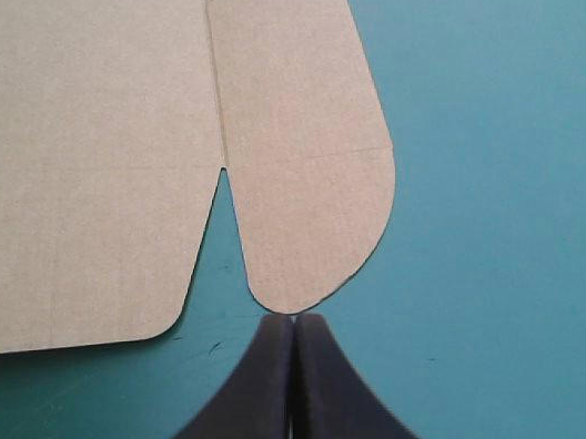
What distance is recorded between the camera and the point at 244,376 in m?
0.091

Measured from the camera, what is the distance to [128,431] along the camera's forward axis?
0.787 ft

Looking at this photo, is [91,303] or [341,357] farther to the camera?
[91,303]

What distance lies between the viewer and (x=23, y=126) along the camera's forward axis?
31.3 cm

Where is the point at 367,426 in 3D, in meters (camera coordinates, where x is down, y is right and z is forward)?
(0.029, 0.010, 0.078)

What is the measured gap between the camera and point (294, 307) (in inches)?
10.72

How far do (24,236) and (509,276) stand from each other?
247 mm

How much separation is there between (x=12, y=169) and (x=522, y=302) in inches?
10.85

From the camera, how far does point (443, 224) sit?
11.76 inches

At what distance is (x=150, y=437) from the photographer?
23.9 centimetres

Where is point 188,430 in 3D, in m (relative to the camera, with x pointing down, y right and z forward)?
(0.029, -0.014, 0.075)

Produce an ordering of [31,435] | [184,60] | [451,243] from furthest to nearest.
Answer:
1. [184,60]
2. [451,243]
3. [31,435]

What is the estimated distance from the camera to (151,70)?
350mm

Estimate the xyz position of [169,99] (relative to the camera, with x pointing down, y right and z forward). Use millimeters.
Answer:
(-75, -77, 340)

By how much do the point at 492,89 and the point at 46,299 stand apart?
0.939ft

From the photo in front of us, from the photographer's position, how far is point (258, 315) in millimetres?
269

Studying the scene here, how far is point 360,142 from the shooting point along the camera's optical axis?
12.86 inches

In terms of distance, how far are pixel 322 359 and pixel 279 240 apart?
0.640 feet

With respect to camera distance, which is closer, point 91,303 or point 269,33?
point 91,303

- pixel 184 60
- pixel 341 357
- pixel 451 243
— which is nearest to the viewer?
pixel 341 357

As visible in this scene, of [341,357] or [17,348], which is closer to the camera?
[341,357]

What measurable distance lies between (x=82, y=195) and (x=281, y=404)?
23.9 cm

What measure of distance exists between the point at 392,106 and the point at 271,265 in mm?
132
